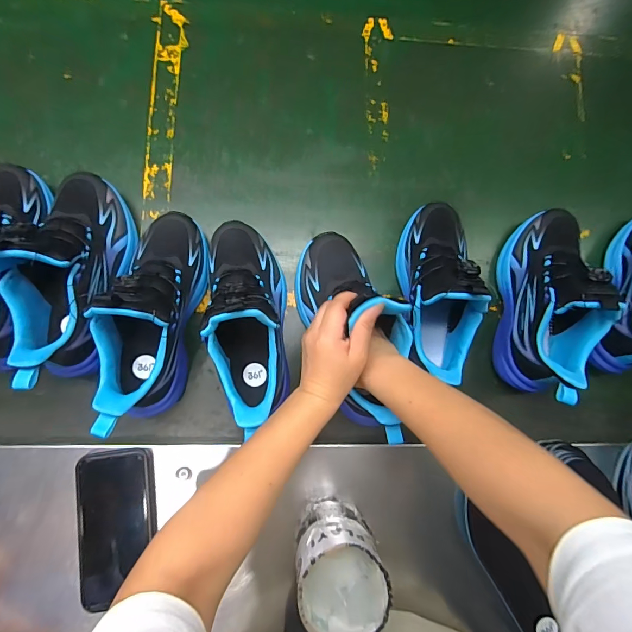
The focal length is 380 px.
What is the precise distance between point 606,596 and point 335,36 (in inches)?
26.34

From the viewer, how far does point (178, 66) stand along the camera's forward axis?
52.8cm

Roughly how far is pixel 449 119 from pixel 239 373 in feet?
1.524

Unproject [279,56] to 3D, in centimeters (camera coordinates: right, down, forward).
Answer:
(-5.1, -36.8, 53.7)

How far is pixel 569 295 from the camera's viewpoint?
0.410 meters

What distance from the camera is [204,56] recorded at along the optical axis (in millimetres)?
534

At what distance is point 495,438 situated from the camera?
0.269 m

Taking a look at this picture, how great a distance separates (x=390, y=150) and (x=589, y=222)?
0.322 metres

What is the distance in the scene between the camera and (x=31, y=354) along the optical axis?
1.200ft

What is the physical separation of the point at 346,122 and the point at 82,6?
404 millimetres

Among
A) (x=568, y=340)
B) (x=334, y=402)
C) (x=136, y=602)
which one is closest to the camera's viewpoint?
(x=136, y=602)

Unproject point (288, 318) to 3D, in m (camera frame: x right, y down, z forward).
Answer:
(-0.037, 0.003, 0.498)

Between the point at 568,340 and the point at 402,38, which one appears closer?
the point at 568,340

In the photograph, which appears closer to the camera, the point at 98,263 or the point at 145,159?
the point at 98,263

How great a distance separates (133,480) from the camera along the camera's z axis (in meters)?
0.422

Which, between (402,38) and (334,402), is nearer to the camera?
(334,402)

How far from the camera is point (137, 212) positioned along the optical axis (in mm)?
495

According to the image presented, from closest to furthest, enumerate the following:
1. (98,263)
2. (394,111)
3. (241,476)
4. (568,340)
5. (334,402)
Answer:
(241,476), (334,402), (98,263), (568,340), (394,111)

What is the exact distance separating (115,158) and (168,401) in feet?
1.080

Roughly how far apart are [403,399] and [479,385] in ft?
0.804

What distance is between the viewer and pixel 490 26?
22.42 inches

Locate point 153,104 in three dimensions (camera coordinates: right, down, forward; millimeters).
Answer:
(-222, -290, 518)

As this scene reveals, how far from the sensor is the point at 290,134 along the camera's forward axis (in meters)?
0.523
